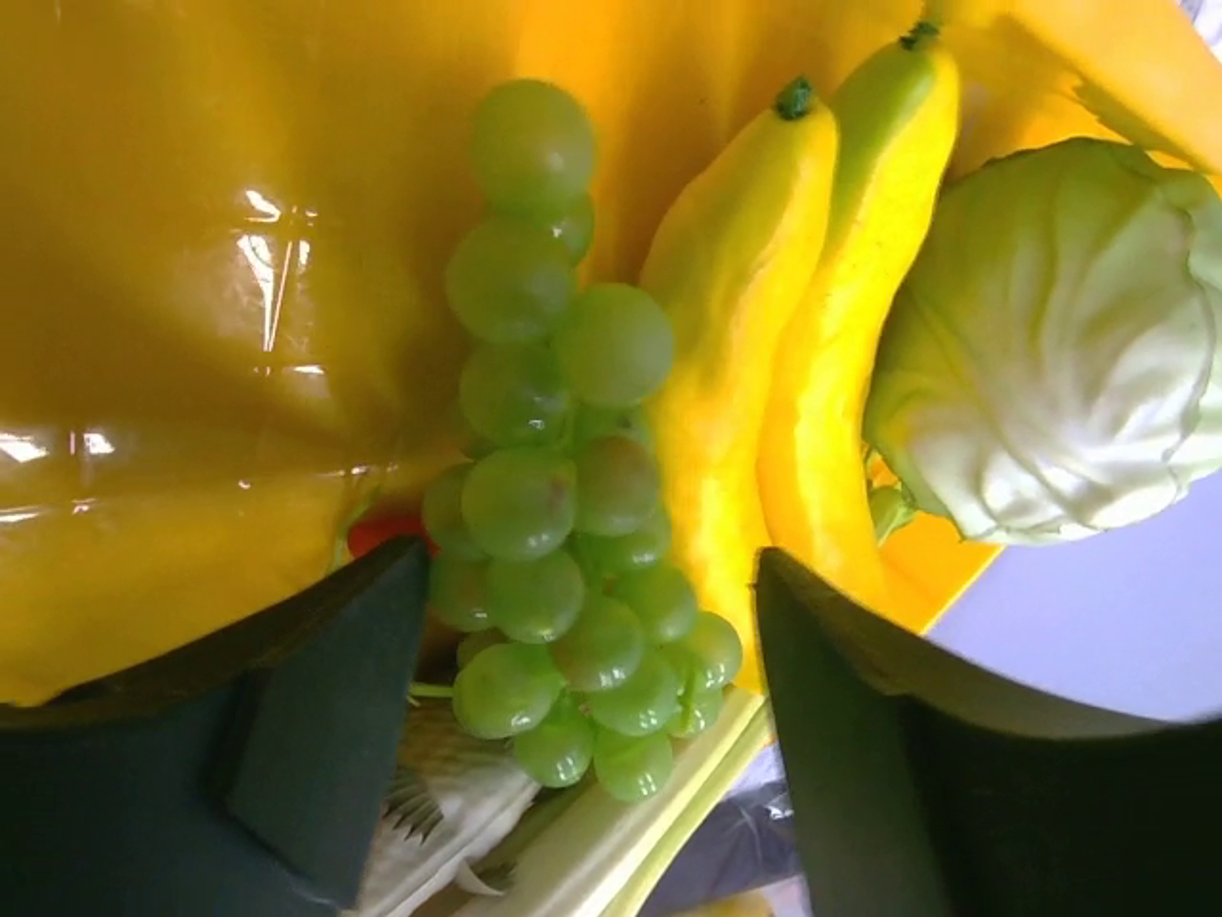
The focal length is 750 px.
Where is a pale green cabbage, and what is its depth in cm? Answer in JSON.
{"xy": [1045, 409], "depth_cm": 15.8}
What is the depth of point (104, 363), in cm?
10.7
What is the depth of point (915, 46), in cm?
11.7
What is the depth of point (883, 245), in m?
0.140
